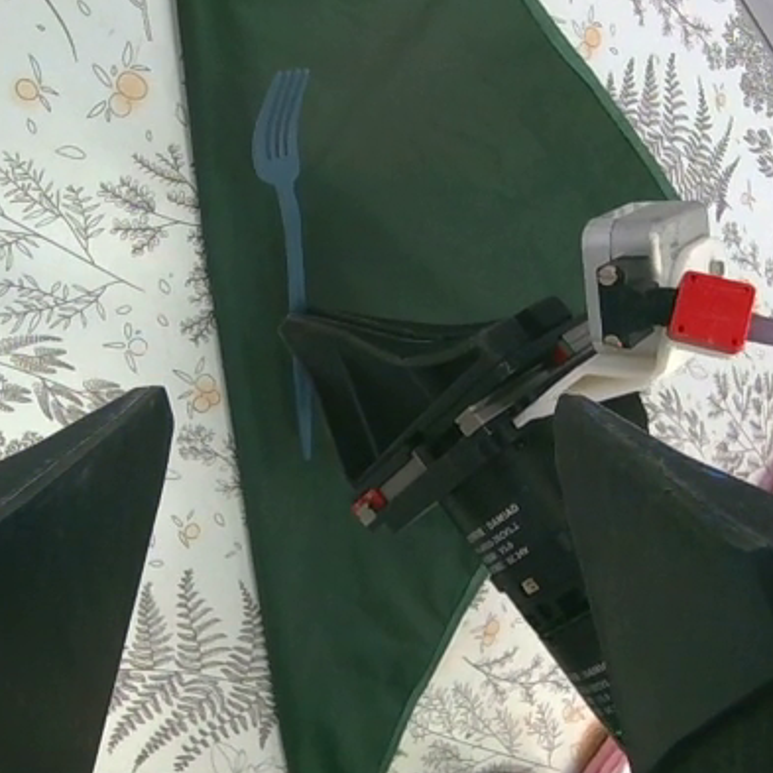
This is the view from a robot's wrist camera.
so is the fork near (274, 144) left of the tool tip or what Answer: Yes
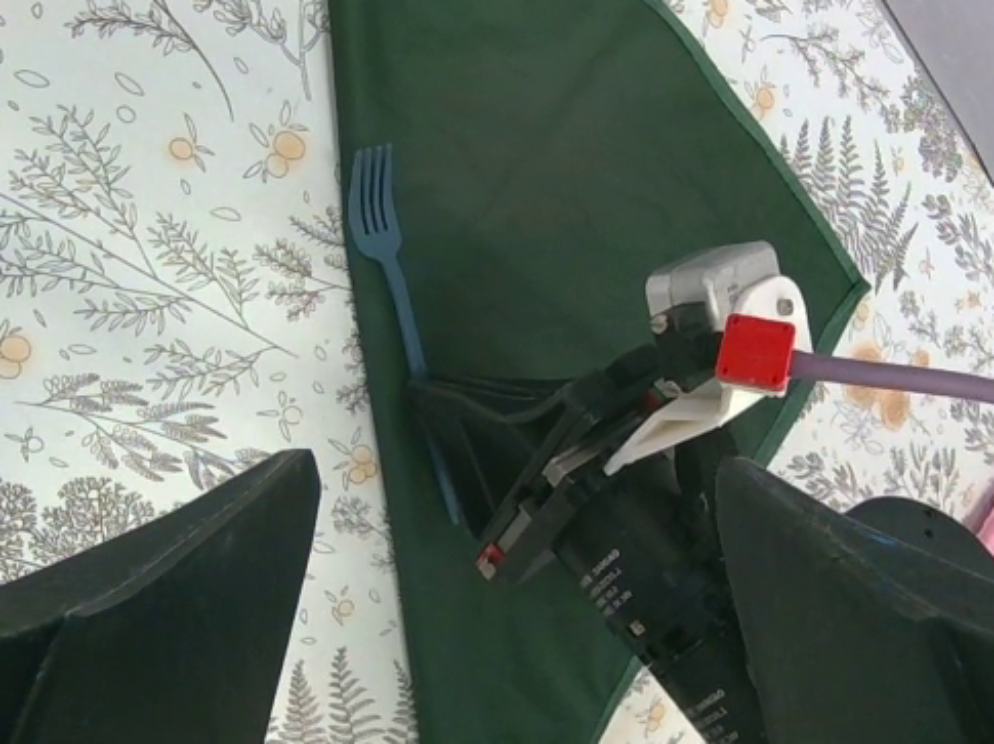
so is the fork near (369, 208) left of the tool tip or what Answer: Yes
